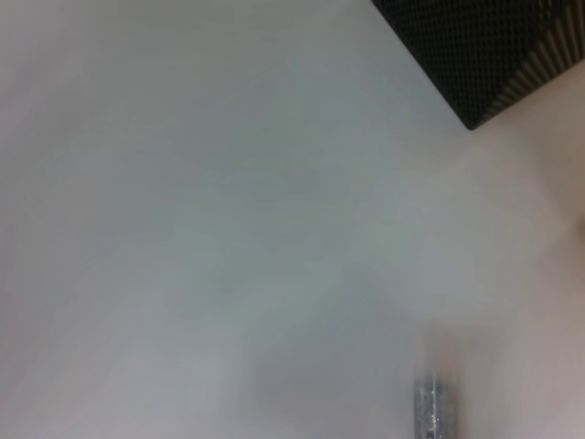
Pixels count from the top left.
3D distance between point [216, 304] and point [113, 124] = 8.1 centimeters
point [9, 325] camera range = 20.7 centimeters
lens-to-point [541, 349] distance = 19.4 centimeters
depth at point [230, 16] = 22.3 centimeters
